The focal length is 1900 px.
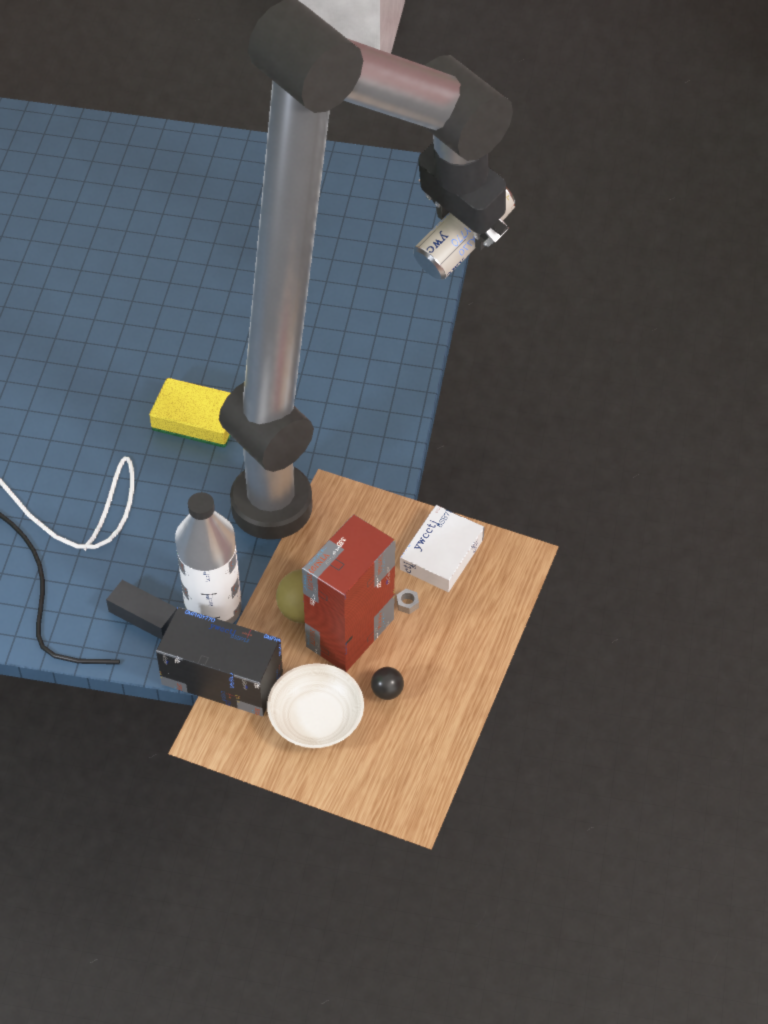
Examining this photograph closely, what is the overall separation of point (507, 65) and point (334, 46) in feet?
6.737

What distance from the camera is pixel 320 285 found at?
2.673 meters

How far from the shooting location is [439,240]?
228.9cm

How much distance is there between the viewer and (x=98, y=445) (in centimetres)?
250.3

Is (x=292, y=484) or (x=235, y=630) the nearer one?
(x=235, y=630)

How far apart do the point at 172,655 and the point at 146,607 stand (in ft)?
0.393

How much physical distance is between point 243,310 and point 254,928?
2.911 feet

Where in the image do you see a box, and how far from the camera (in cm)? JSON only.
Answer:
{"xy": [442, 548], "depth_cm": 237.5}

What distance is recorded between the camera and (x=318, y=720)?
7.404ft

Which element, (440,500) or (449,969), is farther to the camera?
(440,500)

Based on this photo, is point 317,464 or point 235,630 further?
point 317,464

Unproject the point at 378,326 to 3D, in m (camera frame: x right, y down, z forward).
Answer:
(-0.008, -0.256, 2.629)

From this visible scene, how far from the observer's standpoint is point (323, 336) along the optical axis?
8.587 ft

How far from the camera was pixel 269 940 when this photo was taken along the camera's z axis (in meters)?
2.737

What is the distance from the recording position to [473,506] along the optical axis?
10.478 ft

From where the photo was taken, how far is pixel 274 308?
212.4 cm

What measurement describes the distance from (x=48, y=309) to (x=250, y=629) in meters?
0.657

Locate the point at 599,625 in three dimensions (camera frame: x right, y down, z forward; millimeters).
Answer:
(346, 182, 3056)
